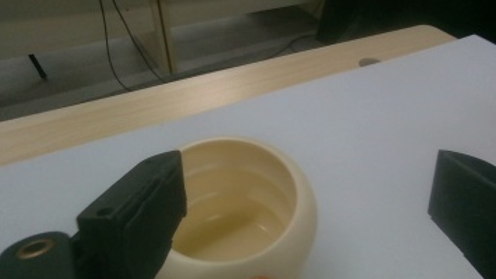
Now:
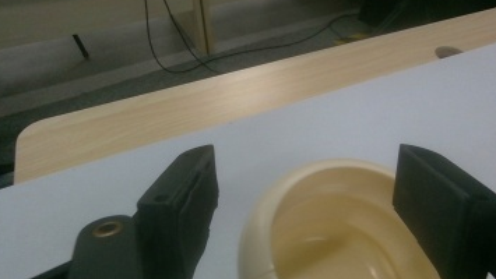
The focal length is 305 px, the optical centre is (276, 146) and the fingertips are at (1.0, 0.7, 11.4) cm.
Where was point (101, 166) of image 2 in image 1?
[33, 163]
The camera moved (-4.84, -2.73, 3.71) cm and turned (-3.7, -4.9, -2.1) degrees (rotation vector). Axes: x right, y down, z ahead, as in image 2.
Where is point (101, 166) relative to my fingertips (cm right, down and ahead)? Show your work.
Same point in image 1: (33, 163)
Lens distortion: small
Without the rotation = (33, 163) rotated by (3.7, 4.9, 2.1) degrees = (73, 135)
Parallax in y = 135 - 166 = -31 px
Pixels from centre = 135 - 146 = -11 px
Depth = (focal length * move down - pixels from centre * move ahead) / parallax = (305 * (-2.73) - (-11) * 3.71) / (-31) = (-832.65 - (-40.81)) / (-31) = -791.84 / (-31) = 25.5 cm
Right of the camera ≈ -14.8 cm
Down from the camera ≈ 1.7 cm
From the fingertips = (right, down, depth) - fingertips = (-14.8, 1.7, 25.5) - (1.0, 0.7, 11.4) = (-15.8, 1.0, 14.1) cm
Between the fingers? no
